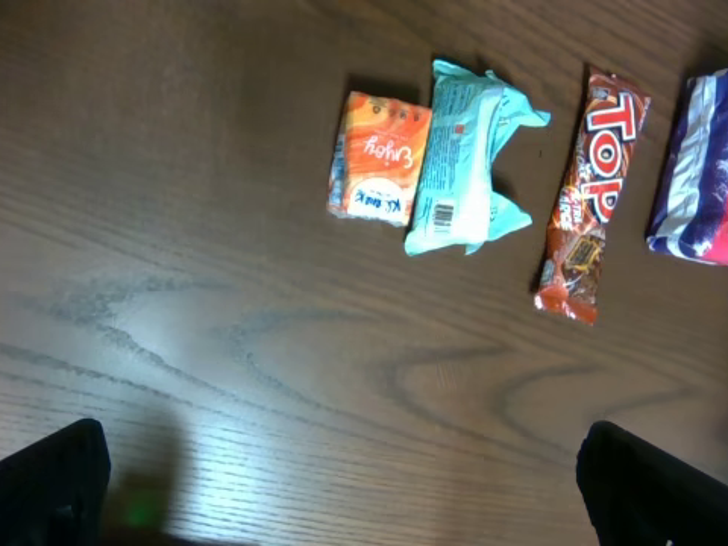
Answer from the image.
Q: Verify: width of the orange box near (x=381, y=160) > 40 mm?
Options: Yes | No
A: Yes
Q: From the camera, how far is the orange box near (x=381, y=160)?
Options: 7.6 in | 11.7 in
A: 11.7 in
